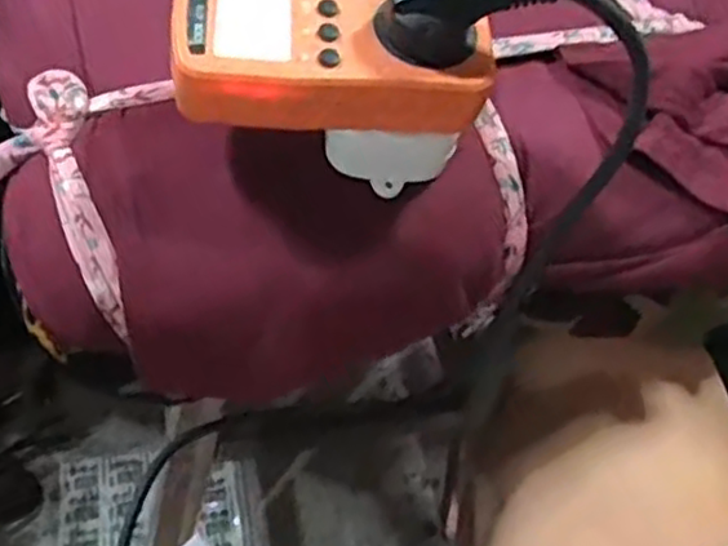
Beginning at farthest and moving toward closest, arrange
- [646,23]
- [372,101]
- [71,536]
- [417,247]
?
[71,536] > [646,23] > [417,247] > [372,101]

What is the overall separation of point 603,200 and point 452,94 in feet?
0.392

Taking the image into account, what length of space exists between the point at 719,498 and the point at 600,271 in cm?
12.3

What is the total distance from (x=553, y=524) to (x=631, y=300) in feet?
0.393

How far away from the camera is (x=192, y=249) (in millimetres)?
337

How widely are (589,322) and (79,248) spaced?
26.0 cm

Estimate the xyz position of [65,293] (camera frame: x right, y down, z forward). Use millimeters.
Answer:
(-124, 8, 336)

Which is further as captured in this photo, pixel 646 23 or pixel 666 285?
pixel 646 23

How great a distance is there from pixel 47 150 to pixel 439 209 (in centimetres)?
17.8

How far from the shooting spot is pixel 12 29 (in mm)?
390

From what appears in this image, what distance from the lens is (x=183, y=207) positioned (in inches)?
13.34

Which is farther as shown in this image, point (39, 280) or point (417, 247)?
point (417, 247)

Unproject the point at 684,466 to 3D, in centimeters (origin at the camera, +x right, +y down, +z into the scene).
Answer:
(15.5, 9.3, 42.1)

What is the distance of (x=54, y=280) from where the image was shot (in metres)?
0.336

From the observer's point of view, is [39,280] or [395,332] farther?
[395,332]

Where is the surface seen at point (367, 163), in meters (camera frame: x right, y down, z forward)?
(0.001, -0.050, 0.374)

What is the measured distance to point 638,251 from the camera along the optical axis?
41.0 centimetres

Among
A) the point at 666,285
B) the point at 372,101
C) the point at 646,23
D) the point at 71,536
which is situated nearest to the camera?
the point at 372,101

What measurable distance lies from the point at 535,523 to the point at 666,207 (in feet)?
0.565

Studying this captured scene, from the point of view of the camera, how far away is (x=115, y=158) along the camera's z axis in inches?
13.43

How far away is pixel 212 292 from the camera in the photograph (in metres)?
0.343

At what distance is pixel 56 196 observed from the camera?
1.106 ft

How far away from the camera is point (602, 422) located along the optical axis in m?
0.434
